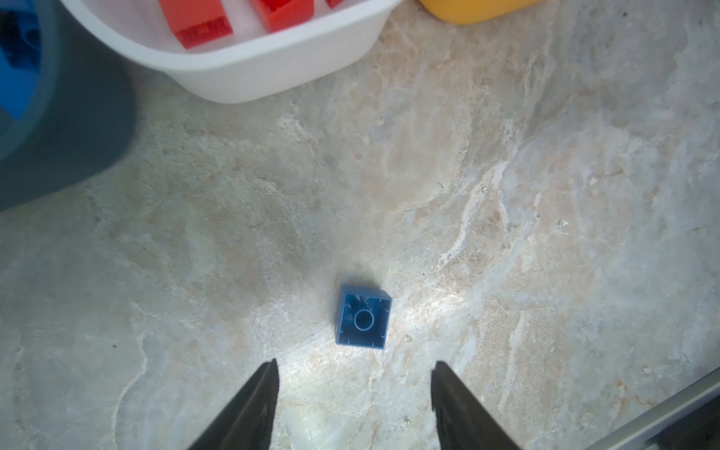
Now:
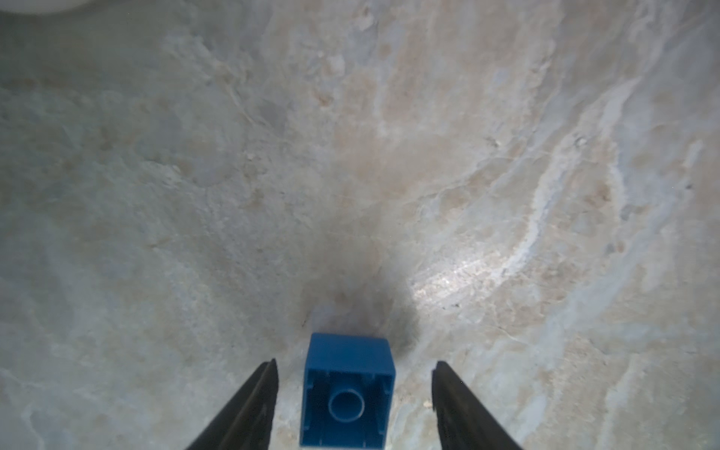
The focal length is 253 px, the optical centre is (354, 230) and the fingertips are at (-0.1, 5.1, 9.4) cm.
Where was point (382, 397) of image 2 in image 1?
[384, 315]
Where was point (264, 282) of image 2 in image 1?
[315, 253]
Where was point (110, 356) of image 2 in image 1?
[209, 297]
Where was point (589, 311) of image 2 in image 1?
[496, 282]
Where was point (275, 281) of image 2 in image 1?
[321, 253]
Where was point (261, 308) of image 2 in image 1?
[311, 269]
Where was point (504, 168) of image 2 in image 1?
[447, 198]
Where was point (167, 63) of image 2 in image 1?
[279, 130]
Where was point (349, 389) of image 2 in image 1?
[366, 309]
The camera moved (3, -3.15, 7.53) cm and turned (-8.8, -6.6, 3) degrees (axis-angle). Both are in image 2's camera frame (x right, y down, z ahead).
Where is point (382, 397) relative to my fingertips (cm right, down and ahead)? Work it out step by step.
In image 1: (384, 315)
Lens distortion: small
Without the rotation = (384, 315) rotated by (8.8, 6.6, -3) degrees = (416, 272)
Disparity in y = 272 - 397 = -125 px
Pixels from centre = 272 - 230 = 42 px
Depth = (focal length × move down - pixels from centre × move ahead) / disparity = (253 × (-3.15) - 42 × 7.53) / (-125) = (-796.95 - 316.26) / (-125) = -1113.21 / (-125) = 8.9 cm
Right of the camera ≈ 1.0 cm
Down from the camera ≈ 5.5 cm
Offset = (right, down, depth) - fingertips = (1.0, 5.5, 8.9) - (-0.1, 5.1, 9.4) = (1.1, 0.4, -0.5) cm
Between the fingers? yes
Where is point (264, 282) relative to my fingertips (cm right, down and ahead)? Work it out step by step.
In image 1: (315, 253)
Lens distortion: small
Without the rotation = (315, 253) rotated by (8.8, 6.6, -3) degrees = (345, 215)
Disparity in x = 345 - 264 = 81 px
Pixels from centre = 345 - 354 = -9 px
Depth = (focal length × move right - pixels from centre × move ahead) / disparity = (253 × 3 - (-9) × 7.53) / 81 = (759 - (-67.77)) / 81 = 826.77 / 81 = 10.2 cm
Right of the camera ≈ -3.6 cm
Down from the camera ≈ 1.9 cm
Offset = (right, down, depth) - fingertips = (-3.6, 1.9, 10.2) - (-0.1, 5.1, 9.4) = (-3.5, -3.2, 0.8) cm
Between the fingers? no
